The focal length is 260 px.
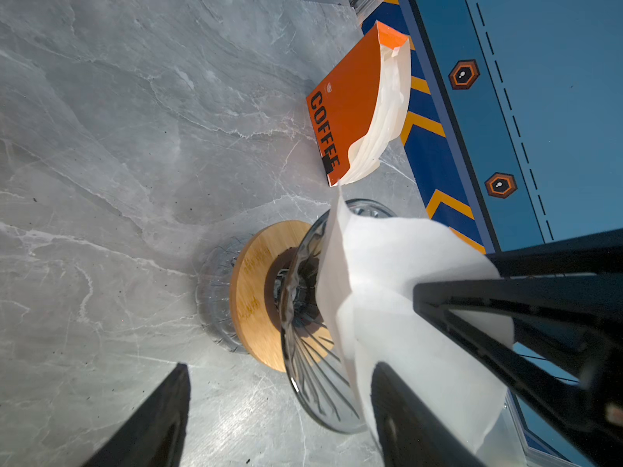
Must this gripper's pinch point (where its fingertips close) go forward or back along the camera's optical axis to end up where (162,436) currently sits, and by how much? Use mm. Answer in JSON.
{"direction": "back", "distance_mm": 28}

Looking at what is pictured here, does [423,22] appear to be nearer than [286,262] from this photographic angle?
No

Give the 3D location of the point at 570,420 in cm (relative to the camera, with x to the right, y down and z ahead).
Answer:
(9.2, 6.3, 10.6)

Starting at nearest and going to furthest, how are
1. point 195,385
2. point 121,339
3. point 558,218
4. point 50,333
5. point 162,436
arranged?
point 162,436 < point 50,333 < point 121,339 < point 195,385 < point 558,218

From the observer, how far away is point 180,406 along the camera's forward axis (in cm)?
7.7

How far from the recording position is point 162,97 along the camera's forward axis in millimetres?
247

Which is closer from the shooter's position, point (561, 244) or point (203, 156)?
point (561, 244)

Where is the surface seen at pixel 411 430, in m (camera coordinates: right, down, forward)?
(0.027, 0.050, 0.075)

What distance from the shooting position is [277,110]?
0.341 m

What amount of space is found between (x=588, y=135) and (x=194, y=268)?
22.79 inches

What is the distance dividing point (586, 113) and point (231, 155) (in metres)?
0.515

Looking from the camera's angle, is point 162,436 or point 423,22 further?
point 423,22

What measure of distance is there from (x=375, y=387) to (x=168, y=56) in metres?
0.324

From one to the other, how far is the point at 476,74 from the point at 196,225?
521 millimetres

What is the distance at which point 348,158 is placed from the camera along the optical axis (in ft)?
1.113

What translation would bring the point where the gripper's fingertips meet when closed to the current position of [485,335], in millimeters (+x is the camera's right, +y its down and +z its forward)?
(89, -6, 34)

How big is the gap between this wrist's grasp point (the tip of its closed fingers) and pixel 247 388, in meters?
0.206

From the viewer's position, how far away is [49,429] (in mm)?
168

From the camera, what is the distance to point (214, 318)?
0.828ft

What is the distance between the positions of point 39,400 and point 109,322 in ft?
0.195

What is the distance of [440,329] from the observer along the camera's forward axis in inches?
5.37

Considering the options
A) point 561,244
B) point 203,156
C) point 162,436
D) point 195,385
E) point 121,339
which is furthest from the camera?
point 203,156

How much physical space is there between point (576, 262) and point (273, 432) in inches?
11.26

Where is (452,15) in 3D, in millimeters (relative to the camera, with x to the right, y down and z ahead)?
(238, -348, 469)

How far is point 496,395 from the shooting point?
148 millimetres

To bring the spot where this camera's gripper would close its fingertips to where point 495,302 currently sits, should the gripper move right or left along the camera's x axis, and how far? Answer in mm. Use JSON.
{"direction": "right", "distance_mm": 86}

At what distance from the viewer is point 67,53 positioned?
7.86 inches
